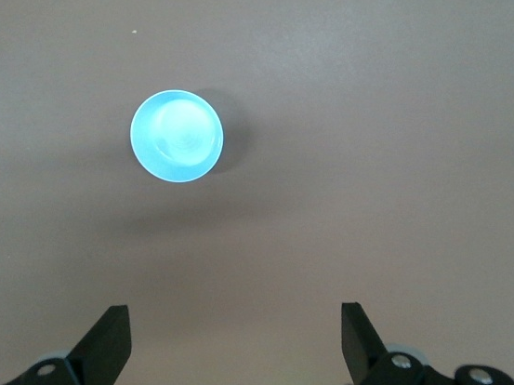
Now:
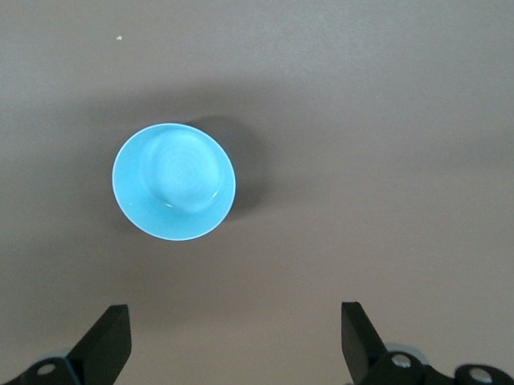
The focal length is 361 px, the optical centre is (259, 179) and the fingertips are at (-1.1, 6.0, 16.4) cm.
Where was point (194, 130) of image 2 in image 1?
[196, 98]
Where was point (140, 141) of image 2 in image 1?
[153, 105]
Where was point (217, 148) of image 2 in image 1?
[213, 114]
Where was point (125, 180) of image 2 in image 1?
[140, 136]
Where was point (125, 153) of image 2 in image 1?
[140, 113]
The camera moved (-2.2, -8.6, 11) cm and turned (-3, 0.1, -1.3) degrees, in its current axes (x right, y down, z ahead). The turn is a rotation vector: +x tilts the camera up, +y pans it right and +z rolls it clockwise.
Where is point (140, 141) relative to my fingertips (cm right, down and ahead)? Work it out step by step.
Match in image 1: (153, 105)
Lens distortion: small
Without the rotation = (153, 105) rotated by (3, -0.1, 1.3) degrees = (153, 83)
Shift in y = 83 − 141 = -58 px
Pixels from centre = 83 − 179 = -96 px
Depth = (focal length × move down − pixels from centre × move ahead) / shift = (361 × (-8.6) − (-96) × 11) / (-58) = (-3104.6 − (-1056)) / (-58) = -2048.6 / (-58) = 35.3 cm
Right of the camera = (x − centre x) × depth / focal length = (140 − 259) × 35.3 / 361 = -11.6 cm
Down from the camera = (y − centre y) × depth / focal length = (141 − 179) × 35.3 / 361 = -3.7 cm
Offset = (right, down, depth) − fingertips = (-11.6, -3.7, 35.3) − (-1.1, 6.0, 16.4) = (-10.5, -9.7, 18.9) cm
Between the fingers? no
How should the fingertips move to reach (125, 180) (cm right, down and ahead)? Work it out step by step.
Match in image 1: (140, 136)
Lens distortion: small
Without the rotation = (140, 136) rotated by (3, -0.1, 1.3) degrees = (140, 114)
Shift in y = 114 − 180 = -66 px
Pixels from centre = 114 − 179 = -65 px
Depth = (focal length × move down − pixels from centre × move ahead) / shift = (361 × (-8.6) − (-65) × 11) / (-66) = (-3104.6 − (-715)) / (-66) = -2389.6 / (-66) = 36.2 cm
Right of the camera = (x − centre x) × depth / focal length = (125 − 259) × 36.2 / 361 = -13.4 cm
Down from the camera = (y − centre y) × depth / focal length = (180 − 179) × 36.2 / 361 = 0.1 cm
Offset = (right, down, depth) − fingertips = (-13.4, 0.1, 36.2) − (-1.1, 6.0, 16.4) = (-12.3, -5.9, 19.8) cm
Between the fingers? no
